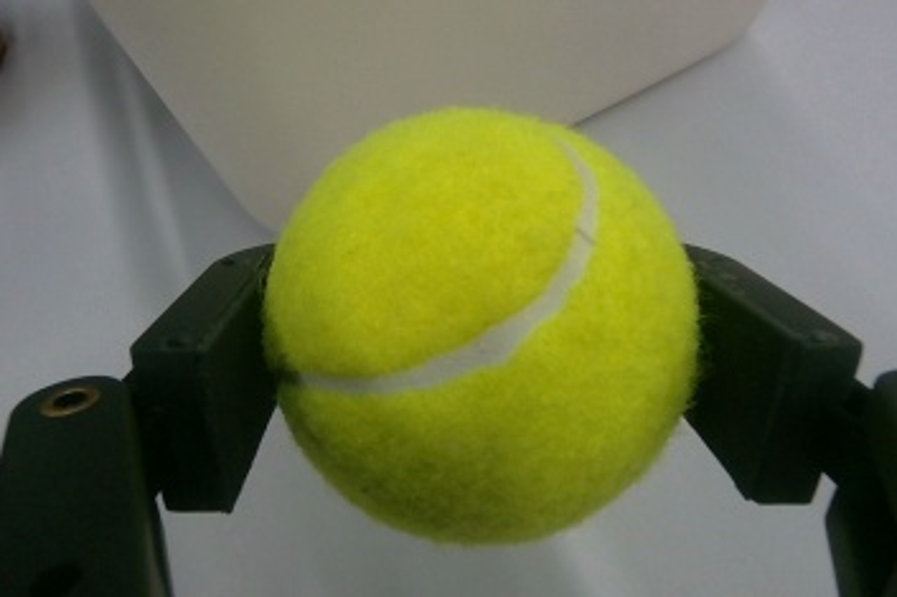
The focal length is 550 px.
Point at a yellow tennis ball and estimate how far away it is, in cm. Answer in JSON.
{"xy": [484, 328], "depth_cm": 6.7}
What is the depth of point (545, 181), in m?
0.072
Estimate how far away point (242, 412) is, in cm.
8.1
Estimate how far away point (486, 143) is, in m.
0.076
